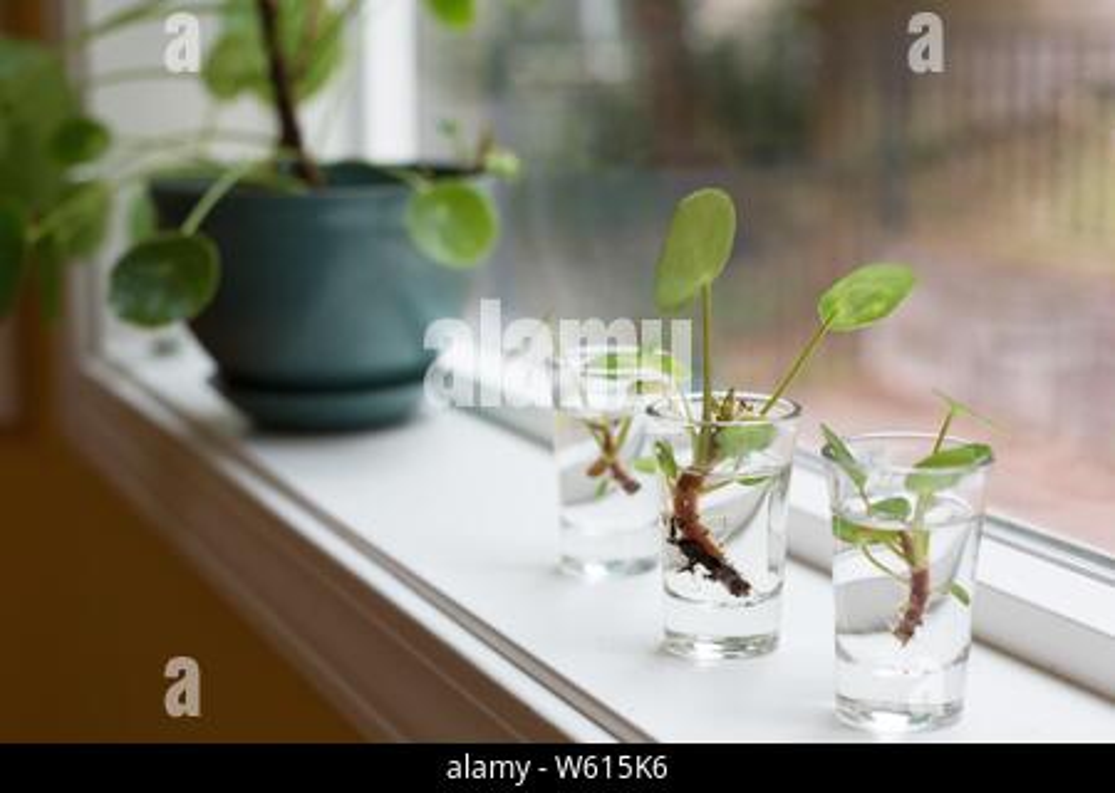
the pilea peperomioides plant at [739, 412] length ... 3 in
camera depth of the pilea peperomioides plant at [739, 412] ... 26 in
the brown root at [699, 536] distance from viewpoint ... 26 in
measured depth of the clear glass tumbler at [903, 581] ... 24 in
